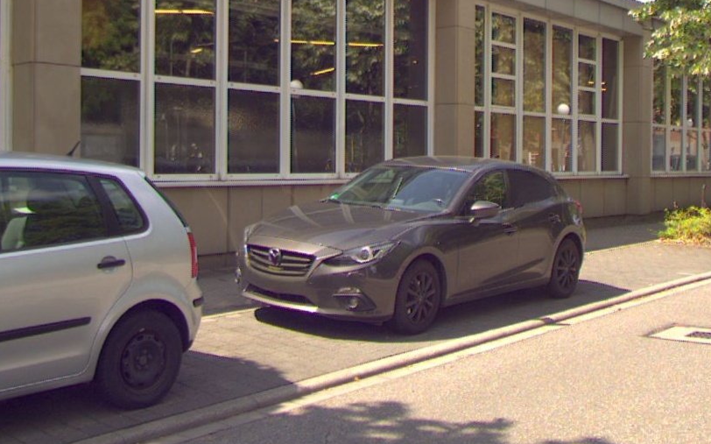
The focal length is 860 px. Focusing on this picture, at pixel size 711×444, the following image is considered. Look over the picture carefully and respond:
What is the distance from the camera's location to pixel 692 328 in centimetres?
786

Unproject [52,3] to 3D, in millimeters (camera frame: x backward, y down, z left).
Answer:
(-8512, -2128, 3089)

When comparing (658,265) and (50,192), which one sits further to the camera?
(658,265)

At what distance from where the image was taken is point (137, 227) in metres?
5.11

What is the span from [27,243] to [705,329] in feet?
19.2

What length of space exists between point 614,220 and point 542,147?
2.42 meters

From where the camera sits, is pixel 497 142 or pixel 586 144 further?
pixel 586 144

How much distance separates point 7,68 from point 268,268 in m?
3.68

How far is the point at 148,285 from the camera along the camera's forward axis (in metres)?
5.07

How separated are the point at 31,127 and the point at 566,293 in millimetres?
5870

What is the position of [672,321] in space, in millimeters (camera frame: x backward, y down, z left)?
(-8162, 866, -2893)

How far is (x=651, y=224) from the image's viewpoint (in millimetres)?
17810

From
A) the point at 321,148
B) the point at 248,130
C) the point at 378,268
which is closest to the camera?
the point at 378,268

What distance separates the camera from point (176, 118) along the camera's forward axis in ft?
47.2

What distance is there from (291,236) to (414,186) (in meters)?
2.58

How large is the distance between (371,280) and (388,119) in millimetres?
7023

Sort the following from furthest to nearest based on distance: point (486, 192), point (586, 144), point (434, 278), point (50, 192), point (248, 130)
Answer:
1. point (586, 144)
2. point (248, 130)
3. point (486, 192)
4. point (434, 278)
5. point (50, 192)

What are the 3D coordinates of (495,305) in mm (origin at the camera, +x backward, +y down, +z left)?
(-8706, 782, -1375)

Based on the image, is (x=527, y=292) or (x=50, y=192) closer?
(x=50, y=192)

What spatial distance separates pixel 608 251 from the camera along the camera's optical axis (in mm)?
13047

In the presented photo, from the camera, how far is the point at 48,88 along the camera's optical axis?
8553 millimetres

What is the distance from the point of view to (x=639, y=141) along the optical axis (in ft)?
66.5

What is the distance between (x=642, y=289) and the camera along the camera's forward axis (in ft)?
33.0
